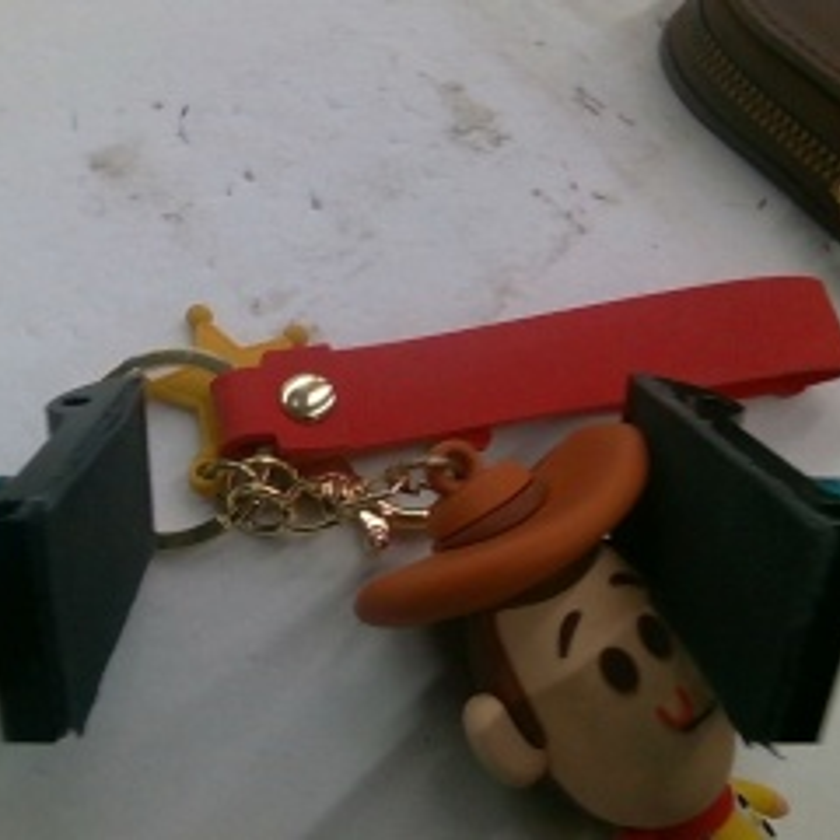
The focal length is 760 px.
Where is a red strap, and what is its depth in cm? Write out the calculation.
Pixel: (743, 337)
Opposite edges: (527, 321), (540, 415)
Apparent size = √((540 − 527)² + (415 − 321)²) = 95 px
Physical size ≈ 1.6 cm
Distance = focal length × physical size / apparent size = 760 × 1.6 / 95 = 12.8 cm
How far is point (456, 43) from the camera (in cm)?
17.6
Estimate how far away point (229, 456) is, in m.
0.114
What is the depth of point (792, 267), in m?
0.154
